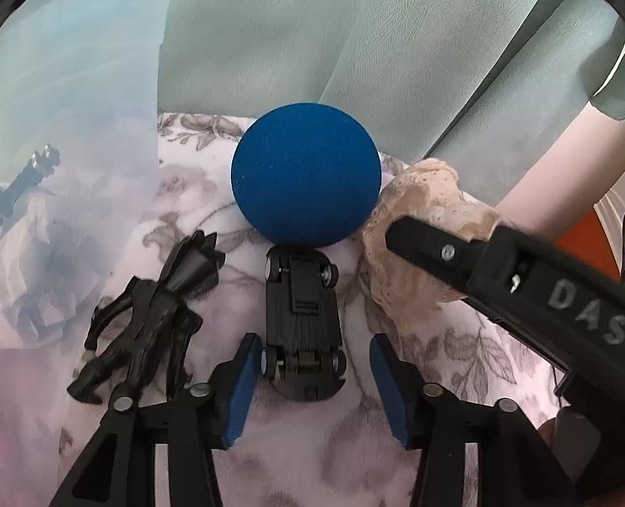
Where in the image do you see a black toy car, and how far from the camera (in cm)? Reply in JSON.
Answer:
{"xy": [303, 320], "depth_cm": 12.5}

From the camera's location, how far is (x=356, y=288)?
0.161 meters

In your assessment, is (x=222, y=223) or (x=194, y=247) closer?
(x=194, y=247)

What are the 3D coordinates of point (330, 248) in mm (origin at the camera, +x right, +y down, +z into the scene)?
(12, -3, 175)

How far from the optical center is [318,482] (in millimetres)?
91

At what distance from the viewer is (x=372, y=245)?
15.3 cm

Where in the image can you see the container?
[55,169]

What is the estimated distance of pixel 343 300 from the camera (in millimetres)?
155

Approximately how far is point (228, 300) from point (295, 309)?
38mm

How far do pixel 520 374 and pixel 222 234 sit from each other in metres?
0.258

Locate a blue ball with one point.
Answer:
(305, 186)

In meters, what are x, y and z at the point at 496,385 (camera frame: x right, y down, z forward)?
(0.139, 0.096, 0.147)

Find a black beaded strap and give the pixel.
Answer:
[16,190]

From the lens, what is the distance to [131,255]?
5.22 inches

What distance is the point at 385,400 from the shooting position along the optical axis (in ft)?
0.291

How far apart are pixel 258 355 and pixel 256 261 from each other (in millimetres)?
60

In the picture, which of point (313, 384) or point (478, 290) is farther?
point (313, 384)

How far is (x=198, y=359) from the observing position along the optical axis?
0.114 metres

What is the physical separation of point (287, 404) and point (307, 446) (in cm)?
2.4

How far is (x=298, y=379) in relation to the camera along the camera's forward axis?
11.0 cm
